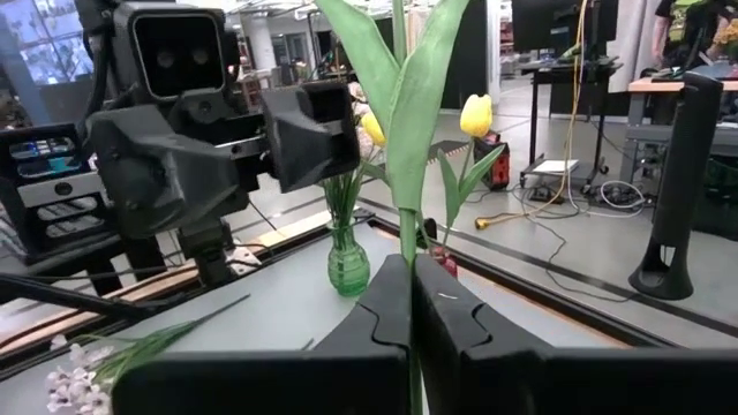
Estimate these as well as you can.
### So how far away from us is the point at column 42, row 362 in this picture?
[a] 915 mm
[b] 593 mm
b

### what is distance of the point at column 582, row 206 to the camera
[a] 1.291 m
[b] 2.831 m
b

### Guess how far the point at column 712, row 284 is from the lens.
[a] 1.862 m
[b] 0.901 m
a

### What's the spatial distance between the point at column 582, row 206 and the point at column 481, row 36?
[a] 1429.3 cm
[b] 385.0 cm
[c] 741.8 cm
b

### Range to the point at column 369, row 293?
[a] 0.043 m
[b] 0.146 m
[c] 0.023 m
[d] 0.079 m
d

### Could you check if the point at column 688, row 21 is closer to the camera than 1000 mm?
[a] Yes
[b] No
b

